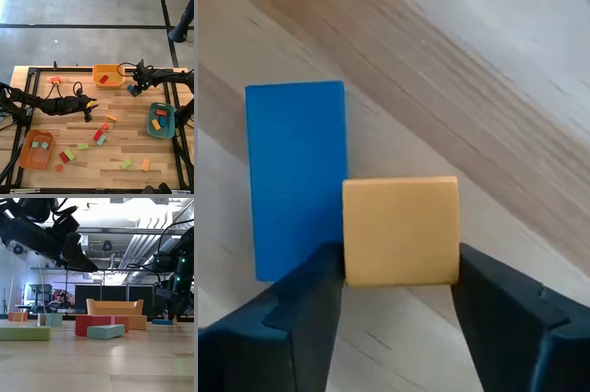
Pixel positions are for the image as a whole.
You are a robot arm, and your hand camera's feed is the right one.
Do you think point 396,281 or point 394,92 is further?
point 394,92

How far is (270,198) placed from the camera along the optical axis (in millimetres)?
102

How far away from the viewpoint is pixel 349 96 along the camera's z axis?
11.6 centimetres

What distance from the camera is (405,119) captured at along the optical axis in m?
0.119

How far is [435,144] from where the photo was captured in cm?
12.1

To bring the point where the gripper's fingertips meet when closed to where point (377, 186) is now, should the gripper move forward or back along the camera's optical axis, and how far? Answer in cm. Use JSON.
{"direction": "back", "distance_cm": 2.0}

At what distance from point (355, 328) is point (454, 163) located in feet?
0.217

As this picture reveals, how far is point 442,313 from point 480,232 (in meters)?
0.031

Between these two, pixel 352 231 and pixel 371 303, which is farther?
pixel 371 303

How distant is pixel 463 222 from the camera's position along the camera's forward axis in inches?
4.88

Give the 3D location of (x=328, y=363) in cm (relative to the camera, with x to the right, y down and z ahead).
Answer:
(-1.6, 4.1, 8.6)

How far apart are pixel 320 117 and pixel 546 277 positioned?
0.095 meters

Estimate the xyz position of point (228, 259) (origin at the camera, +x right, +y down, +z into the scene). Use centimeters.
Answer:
(-5.6, 2.2, 11.5)

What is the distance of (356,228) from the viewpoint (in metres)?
0.090

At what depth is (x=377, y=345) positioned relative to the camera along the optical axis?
0.124 meters

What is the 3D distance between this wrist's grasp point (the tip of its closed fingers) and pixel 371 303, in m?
0.024

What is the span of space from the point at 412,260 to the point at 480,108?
0.060 metres

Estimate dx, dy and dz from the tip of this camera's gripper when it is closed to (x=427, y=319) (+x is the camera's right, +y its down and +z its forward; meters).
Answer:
(0.010, 0.025, 0.016)

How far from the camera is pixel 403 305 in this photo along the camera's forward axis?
0.124 m

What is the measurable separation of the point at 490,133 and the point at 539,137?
0.056ft

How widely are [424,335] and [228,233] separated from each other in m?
0.076

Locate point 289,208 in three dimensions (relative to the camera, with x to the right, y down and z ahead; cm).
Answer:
(-3.1, 0.4, 10.2)

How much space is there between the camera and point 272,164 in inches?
3.98

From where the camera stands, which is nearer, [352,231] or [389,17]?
[352,231]

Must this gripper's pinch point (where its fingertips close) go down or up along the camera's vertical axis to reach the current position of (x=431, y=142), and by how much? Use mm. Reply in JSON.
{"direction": "up", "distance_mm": 37}
